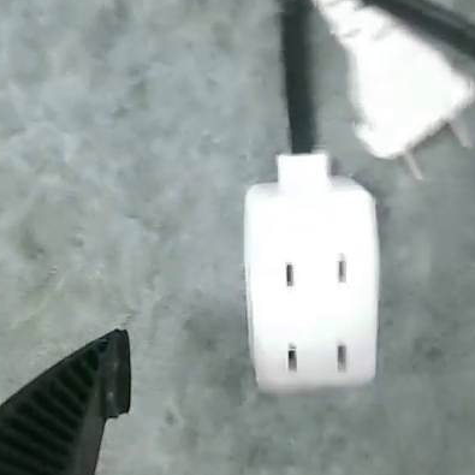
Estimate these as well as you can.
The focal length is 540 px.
> Set the gripper width for the corded white block at column 310, row 223: how wide is it?
about 0.033 m
> What's the biggest dimension of the corded white block at column 310, row 223?
about 0.063 m
> If I'm looking through this camera, how far away is the corded white block at column 310, row 223?
about 0.134 m
